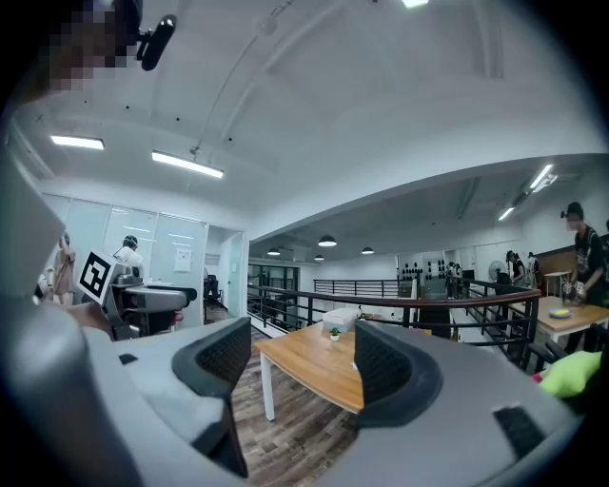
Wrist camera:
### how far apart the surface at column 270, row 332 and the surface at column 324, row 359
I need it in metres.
2.2 m.

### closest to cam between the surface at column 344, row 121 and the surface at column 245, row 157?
The surface at column 344, row 121.

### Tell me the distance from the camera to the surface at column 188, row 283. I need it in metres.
2.4 m.

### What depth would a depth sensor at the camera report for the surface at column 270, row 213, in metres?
3.1 m.

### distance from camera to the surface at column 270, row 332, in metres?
2.6 m.

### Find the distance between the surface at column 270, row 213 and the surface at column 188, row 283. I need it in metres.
2.3 m.

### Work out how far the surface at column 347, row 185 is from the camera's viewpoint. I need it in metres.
1.7 m.

